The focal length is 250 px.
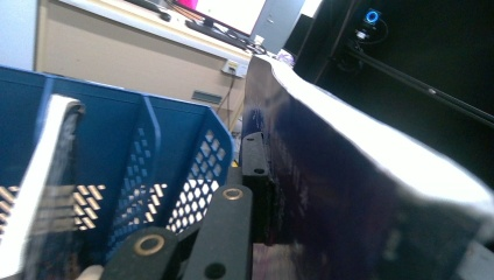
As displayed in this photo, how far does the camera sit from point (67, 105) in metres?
0.229

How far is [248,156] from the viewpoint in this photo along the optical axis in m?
0.099

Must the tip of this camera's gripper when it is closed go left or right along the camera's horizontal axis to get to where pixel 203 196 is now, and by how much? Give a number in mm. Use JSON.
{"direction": "left", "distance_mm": 66}

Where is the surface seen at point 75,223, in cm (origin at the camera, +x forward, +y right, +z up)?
(32.9, -22.5, -10.9)

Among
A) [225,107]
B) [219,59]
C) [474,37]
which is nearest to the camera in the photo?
[474,37]

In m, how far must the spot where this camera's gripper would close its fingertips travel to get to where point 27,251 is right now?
0.129

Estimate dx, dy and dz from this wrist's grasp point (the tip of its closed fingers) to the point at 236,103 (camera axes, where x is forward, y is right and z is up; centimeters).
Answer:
(176.1, -8.9, 27.9)

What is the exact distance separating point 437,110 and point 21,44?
191.0 cm

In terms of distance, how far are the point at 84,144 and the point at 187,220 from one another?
0.159 m

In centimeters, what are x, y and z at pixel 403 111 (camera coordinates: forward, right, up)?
(131.0, 81.3, 14.9)

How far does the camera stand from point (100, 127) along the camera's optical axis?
273 millimetres

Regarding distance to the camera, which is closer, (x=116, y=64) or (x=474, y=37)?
(x=474, y=37)

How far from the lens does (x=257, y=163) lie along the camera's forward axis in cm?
9.5

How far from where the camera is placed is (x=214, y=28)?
1830mm

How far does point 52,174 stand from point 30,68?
4.489 feet

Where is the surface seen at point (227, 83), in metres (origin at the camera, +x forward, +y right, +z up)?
(1.735, -0.137, 0.387)

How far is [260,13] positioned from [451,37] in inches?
48.20

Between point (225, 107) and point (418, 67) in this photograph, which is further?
point (225, 107)

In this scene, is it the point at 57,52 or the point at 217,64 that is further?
the point at 217,64

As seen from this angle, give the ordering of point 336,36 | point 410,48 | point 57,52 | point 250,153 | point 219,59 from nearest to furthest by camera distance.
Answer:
point 250,153, point 57,52, point 410,48, point 336,36, point 219,59

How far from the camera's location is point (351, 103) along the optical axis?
158.9cm

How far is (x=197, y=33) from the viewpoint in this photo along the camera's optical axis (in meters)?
1.575

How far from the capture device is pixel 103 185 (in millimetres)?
317

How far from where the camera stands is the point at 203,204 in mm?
317

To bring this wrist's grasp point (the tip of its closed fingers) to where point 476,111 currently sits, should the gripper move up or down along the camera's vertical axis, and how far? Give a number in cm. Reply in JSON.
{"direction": "up", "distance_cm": 12.6}

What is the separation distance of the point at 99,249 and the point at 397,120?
56.08 inches

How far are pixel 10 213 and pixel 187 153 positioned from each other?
206 mm
